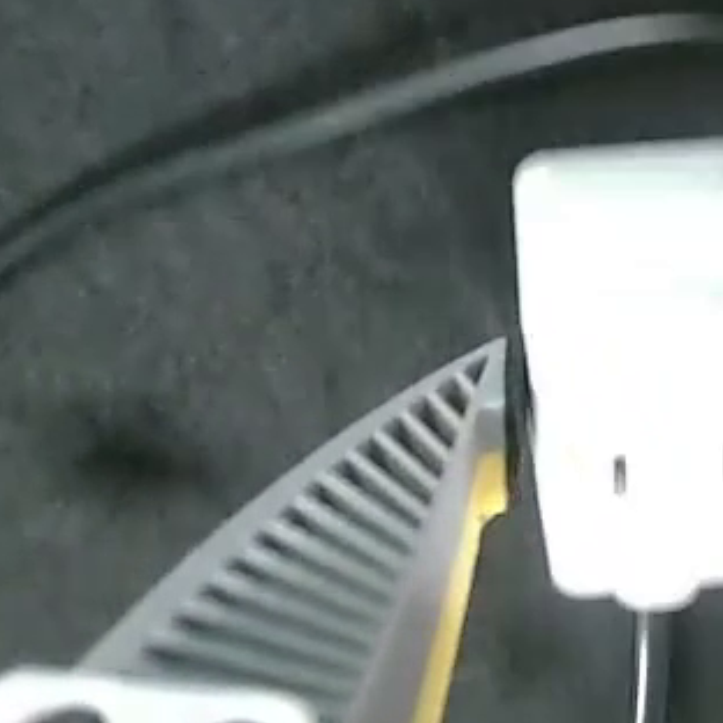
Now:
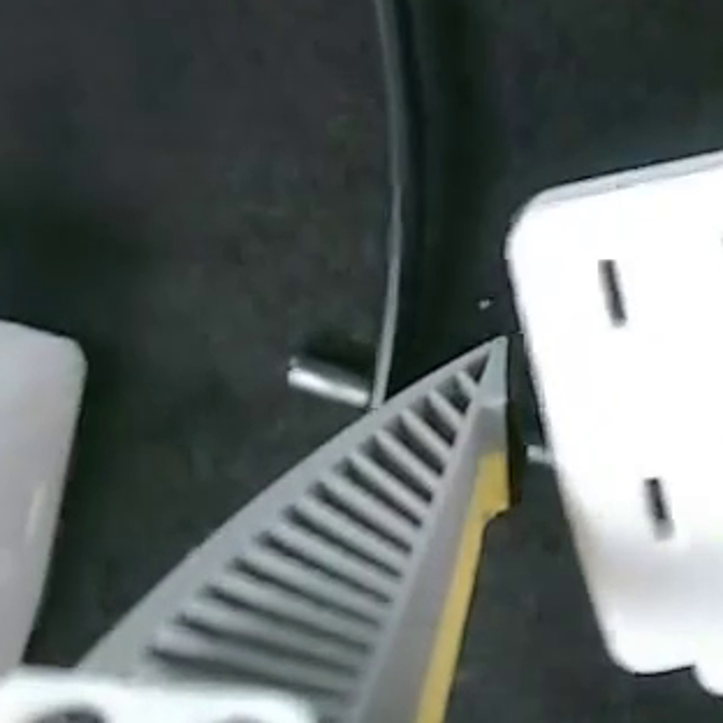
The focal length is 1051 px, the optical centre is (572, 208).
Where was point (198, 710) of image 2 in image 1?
on the gripper
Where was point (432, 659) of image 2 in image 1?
on the gripper
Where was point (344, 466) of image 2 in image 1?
on the gripper
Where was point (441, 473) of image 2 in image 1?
on the gripper
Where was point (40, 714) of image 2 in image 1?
on the gripper
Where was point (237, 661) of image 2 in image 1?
on the gripper
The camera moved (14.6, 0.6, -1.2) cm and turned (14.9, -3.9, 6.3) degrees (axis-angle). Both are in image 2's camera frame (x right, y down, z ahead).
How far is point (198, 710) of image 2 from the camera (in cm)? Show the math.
Match in image 1: it moves with the camera, so can't triangulate
Depth ≈ 7.2 cm
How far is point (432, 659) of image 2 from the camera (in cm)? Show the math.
Match in image 1: it moves with the camera, so can't triangulate
Depth ≈ 9.4 cm
